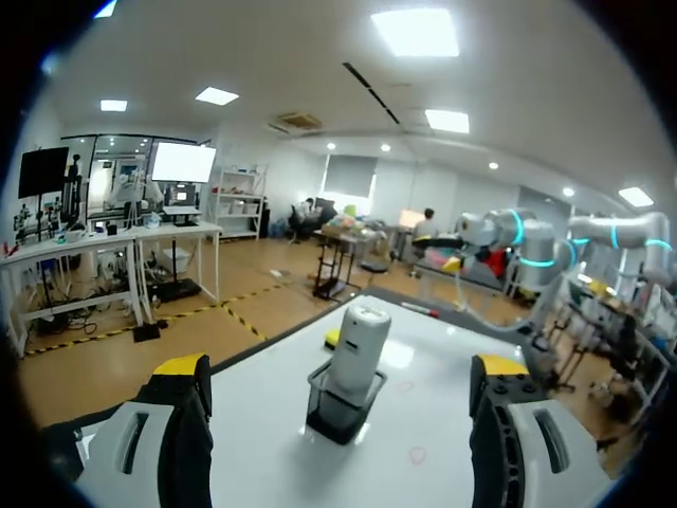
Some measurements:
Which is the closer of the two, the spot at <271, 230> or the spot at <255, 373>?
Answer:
the spot at <255, 373>
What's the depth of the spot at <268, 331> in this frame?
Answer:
1.71 metres
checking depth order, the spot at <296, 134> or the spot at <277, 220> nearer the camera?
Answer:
the spot at <296, 134>
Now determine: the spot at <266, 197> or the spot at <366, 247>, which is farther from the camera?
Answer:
the spot at <266, 197>
